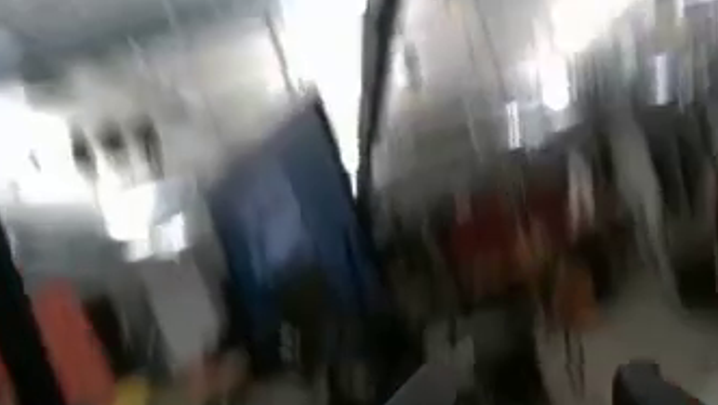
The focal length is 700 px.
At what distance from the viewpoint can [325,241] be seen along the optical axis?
4.424 ft

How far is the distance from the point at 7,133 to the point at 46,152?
0.699 ft

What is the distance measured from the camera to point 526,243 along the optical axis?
4.751 meters

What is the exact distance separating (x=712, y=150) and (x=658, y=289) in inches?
40.87

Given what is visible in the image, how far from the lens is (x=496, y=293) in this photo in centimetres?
476.6

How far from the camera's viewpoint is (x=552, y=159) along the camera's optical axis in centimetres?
471.5

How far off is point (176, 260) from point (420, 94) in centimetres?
188.8

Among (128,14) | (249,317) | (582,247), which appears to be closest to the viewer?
(249,317)

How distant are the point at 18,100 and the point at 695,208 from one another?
4191mm

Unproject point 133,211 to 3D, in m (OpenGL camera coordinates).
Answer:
(-1.341, -0.068, -4.572)

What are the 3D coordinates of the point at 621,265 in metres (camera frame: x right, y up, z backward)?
(1.863, -0.436, -4.748)

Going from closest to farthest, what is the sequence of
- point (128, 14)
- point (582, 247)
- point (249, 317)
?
point (249, 317)
point (128, 14)
point (582, 247)

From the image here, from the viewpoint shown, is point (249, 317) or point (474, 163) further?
point (474, 163)

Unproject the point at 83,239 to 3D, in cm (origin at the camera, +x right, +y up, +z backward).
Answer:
(-163.1, -23.8, -457.0)

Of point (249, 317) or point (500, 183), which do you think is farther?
point (500, 183)

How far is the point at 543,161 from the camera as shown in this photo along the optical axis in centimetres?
472.4

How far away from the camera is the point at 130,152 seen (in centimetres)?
452.0

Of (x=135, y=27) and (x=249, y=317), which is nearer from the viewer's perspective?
(x=249, y=317)

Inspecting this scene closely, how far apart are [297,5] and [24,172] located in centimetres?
188.7

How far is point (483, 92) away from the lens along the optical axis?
15.477ft

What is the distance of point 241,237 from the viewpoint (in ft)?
5.684

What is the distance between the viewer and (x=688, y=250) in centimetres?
461.9

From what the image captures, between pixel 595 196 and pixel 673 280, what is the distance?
0.855m
